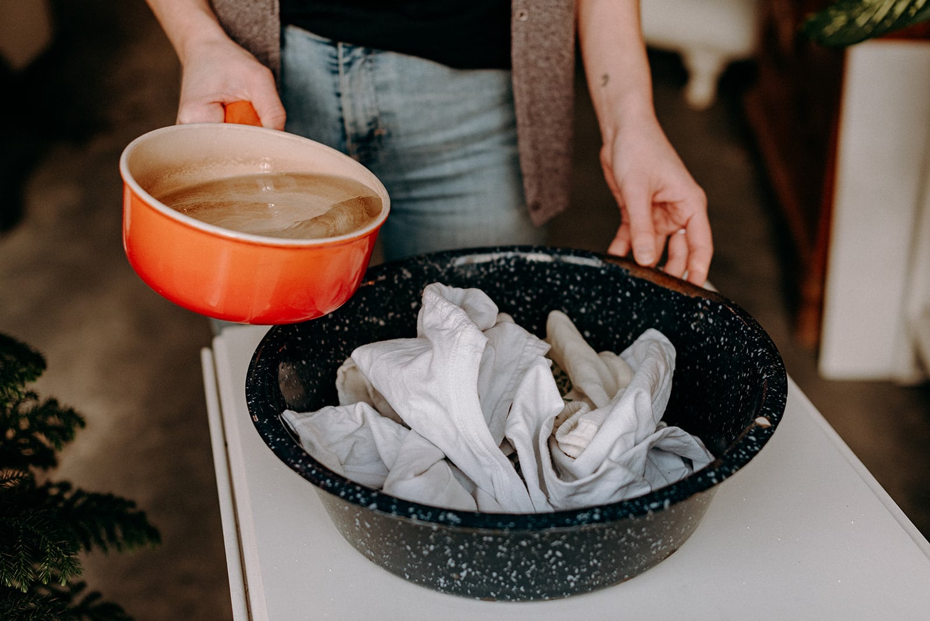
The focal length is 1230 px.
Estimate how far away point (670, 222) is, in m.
1.08
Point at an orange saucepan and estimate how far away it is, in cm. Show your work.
Position in the image: (232, 253)
Edges: (120, 171), (360, 279)
Apparent size = sqrt((360 - 120)^2 + (279 - 171)^2) = 263 px
Actual size: about 17.8 cm
Distance from the camera = focal length * actual size / apparent size = 1230 * 17.8 / 263 = 83.2 cm
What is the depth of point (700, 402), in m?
0.96
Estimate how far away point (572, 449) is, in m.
0.86
